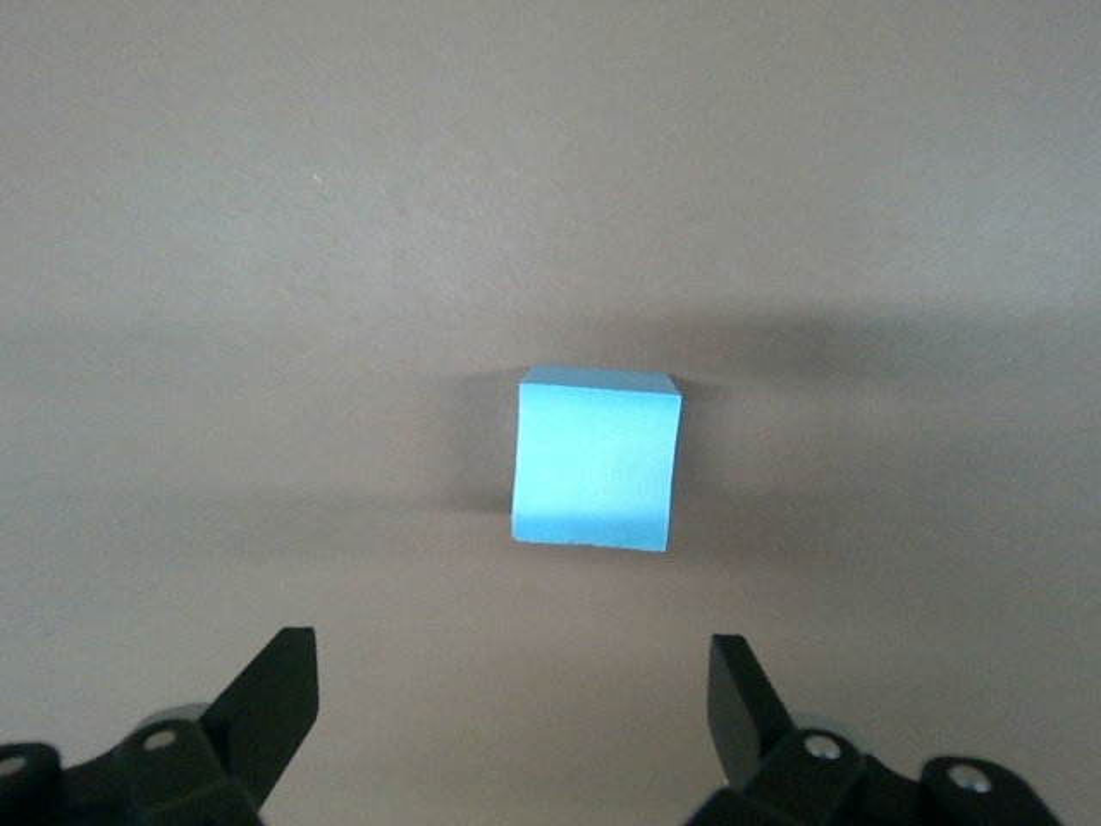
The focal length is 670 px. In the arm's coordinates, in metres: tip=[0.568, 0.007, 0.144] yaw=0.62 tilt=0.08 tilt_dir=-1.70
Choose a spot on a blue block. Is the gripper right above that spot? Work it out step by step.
Blue block: pixel (597, 429)
Going straight down, the gripper lands at: (551, 507)
Error right in the image ≈ 0.022 m
Error up in the image ≈ 0.046 m
Image right, in the arm's axes = (cos(yaw), sin(yaw)) = (cos(0.62), sin(0.62)) = (0.814, 0.581)
Image up, in the arm's axes = (-sin(yaw), cos(yaw)) = (-0.581, 0.814)
Move = error right × image right + error up × image up = 0.022 × (0.814, 0.581) + 0.046 × (-0.581, 0.814) = (-0.009, 0.050) m
Target = tip + move = (0.568, 0.007) + (-0.009, 0.050) = (0.559, 0.057) m
Distance to move = √((-0.009)² + 0.050²) = 0.051 m
Lined up (within 0.02 m)? 0.051 ≥ 0.02, so no
